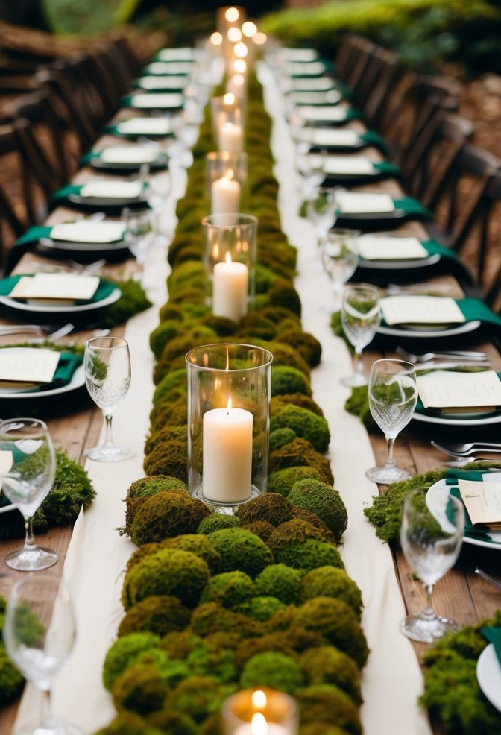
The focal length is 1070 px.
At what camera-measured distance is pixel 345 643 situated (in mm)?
1372

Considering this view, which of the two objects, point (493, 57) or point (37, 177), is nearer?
point (37, 177)

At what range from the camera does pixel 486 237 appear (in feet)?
13.8

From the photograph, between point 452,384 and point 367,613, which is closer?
point 367,613

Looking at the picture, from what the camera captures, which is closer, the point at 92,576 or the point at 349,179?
the point at 92,576

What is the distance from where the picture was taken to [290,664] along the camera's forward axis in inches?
49.6

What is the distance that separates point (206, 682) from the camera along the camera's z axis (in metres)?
1.23

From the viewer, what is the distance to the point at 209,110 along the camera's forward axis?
5.64 metres

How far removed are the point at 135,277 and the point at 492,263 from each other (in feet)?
12.5

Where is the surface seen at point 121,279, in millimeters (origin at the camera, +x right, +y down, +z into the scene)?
(-370, -254, 3076)

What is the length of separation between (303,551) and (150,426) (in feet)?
2.22

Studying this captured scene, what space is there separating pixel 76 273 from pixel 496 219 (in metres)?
4.75

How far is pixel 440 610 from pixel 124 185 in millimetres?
2669

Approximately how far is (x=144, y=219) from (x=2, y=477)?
1.45m

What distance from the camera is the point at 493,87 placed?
11.2m

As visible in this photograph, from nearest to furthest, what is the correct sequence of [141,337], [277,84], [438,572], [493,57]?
1. [438,572]
2. [141,337]
3. [277,84]
4. [493,57]

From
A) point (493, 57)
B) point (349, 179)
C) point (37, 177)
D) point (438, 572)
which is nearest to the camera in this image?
point (438, 572)

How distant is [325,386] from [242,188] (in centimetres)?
109

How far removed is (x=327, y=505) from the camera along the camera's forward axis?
1690mm

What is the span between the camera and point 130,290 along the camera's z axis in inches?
113

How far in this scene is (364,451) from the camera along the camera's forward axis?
211cm

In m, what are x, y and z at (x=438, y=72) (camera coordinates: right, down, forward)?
(1.99, -3.13, 11.37)

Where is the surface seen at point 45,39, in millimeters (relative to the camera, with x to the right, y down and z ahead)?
(-1979, -3176, 10292)
